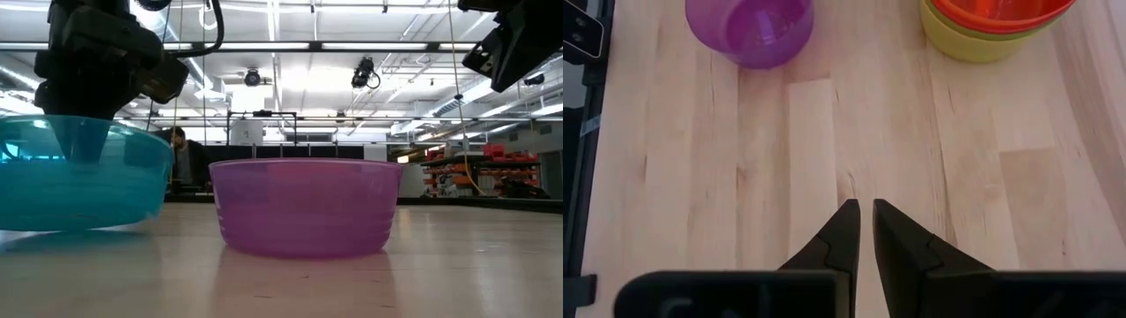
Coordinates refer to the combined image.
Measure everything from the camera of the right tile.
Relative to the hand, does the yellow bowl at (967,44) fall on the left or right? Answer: Right, no doubt.
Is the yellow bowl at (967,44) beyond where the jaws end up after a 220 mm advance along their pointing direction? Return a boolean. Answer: False
